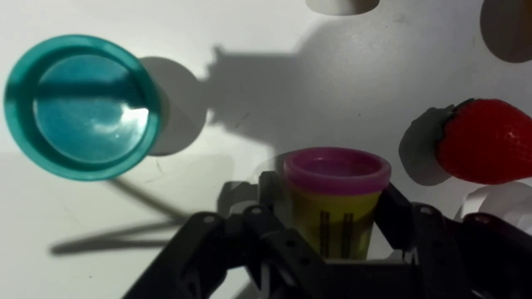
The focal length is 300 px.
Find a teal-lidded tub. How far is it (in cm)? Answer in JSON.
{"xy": [83, 108], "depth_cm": 11.4}
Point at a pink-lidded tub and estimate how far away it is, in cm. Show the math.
Location: (336, 207)
Endpoints: (289, 195), (374, 209)
Size in the image = sqrt((374 - 289)**2 + (209 - 195)**2) = 86 px
Real size ~ 3.9 cm
Distance from the camera = focal length * real size / size in the image = 300 * 3.9 / 86 = 13.6 cm
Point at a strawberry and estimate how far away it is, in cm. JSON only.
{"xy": [486, 141], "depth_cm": 14.7}
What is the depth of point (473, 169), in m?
0.15
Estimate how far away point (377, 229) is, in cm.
19.1
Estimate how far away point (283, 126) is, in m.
0.17
